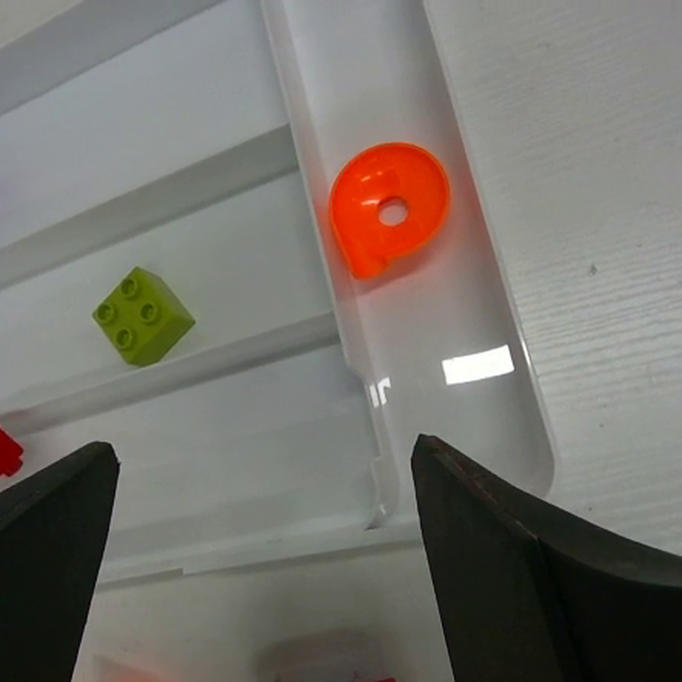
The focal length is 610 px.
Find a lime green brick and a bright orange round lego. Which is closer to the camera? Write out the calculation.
Lime green brick: pixel (143, 316), depth ~ 26.5 cm
Bright orange round lego: pixel (385, 176), depth ~ 24.0 cm
Depths: 24.0 < 26.5
Closer: bright orange round lego
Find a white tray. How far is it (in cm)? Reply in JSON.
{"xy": [130, 134], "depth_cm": 30.7}
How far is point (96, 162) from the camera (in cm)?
31.2
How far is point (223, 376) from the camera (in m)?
0.269
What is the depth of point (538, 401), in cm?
22.5
